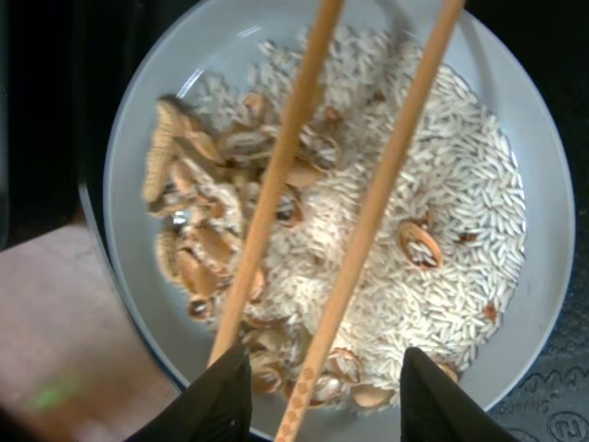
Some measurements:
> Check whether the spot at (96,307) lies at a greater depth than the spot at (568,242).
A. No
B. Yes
B.
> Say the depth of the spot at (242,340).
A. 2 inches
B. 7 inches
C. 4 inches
B.
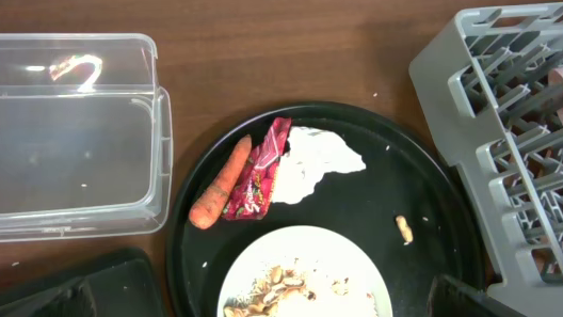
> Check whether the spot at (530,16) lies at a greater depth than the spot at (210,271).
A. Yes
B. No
A.
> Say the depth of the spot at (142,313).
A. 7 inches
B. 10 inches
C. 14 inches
C.
